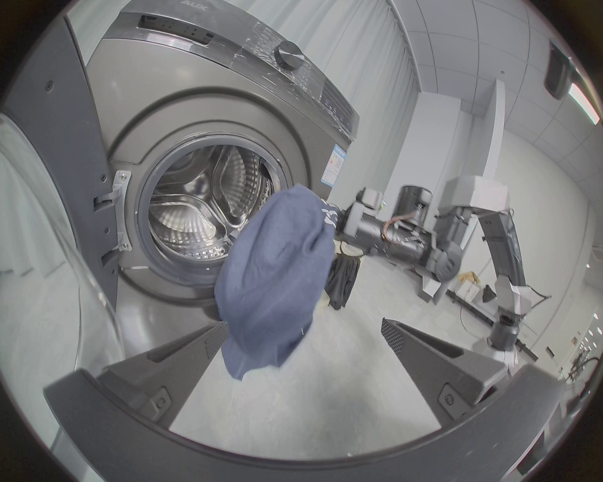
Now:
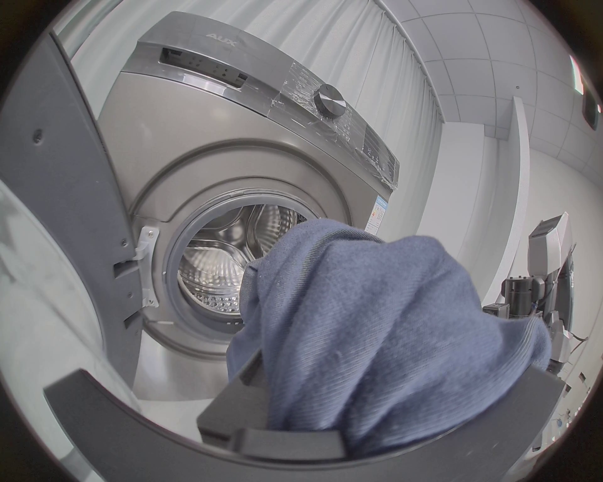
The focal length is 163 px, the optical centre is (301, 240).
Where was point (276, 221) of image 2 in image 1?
[241, 176]
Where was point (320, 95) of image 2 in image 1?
[279, 50]
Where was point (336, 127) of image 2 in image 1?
[294, 78]
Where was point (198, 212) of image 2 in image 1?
[166, 153]
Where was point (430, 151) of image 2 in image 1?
[402, 117]
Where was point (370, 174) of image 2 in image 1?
[328, 123]
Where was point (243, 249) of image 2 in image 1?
[210, 202]
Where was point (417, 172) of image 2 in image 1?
[387, 136]
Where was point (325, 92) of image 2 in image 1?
[285, 47]
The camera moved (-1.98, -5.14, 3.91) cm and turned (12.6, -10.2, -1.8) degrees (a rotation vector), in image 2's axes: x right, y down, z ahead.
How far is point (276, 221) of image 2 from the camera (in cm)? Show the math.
Match in image 1: (241, 176)
Lens distortion: small
Without the rotation = (241, 176) rotated by (-12.6, 10.2, 1.8) degrees = (276, 215)
Disparity in y = 215 − 221 = -6 px, too small to triangulate
Estimated depth ≈ 60.7 cm
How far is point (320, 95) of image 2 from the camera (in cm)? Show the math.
Match in image 1: (279, 50)
Lens distortion: too large to triangulate
Estimated depth ≈ 19.7 cm
